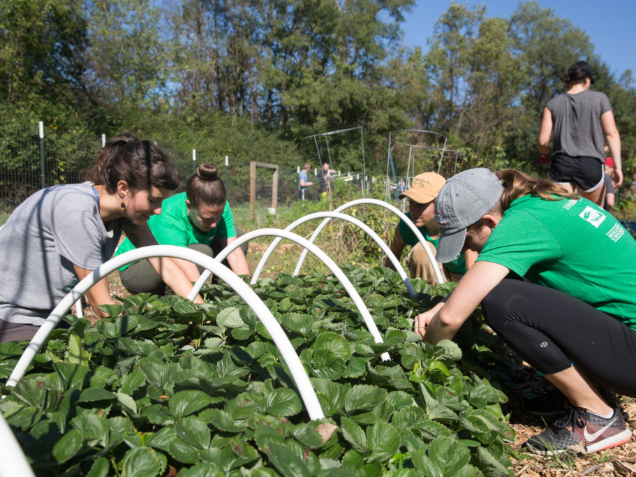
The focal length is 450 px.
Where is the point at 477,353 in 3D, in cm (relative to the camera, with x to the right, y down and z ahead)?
(75, 54, 214)

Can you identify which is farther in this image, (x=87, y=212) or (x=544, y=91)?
(x=544, y=91)

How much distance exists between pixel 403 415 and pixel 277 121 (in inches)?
1013

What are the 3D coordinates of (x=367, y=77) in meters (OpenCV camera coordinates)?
(2.84, -9.22, 26.07)

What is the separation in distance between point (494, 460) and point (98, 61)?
2244 centimetres

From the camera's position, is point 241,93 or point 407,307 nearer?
point 407,307

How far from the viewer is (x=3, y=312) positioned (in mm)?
1814

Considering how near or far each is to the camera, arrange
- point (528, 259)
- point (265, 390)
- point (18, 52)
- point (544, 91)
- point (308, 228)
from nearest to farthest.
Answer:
point (265, 390) → point (528, 259) → point (308, 228) → point (18, 52) → point (544, 91)

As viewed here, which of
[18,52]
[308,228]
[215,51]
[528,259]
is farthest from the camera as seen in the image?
[215,51]

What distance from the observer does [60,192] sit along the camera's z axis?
1832 mm

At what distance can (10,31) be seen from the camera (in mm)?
14266

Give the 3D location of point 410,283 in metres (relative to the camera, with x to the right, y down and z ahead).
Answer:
(0.48, 0.24, 2.37)

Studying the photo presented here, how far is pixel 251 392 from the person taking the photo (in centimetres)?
121

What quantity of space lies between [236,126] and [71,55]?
8.46 m

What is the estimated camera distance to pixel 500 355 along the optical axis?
2316 mm

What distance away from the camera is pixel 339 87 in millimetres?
24098

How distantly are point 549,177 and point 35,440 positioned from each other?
398cm

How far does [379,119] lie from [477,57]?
12400 mm

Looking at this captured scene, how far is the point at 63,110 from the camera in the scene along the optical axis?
1585 cm

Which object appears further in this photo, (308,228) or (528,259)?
(308,228)

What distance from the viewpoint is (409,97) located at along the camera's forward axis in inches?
1026

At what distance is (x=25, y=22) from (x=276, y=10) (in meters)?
14.7

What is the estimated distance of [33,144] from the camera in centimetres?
839
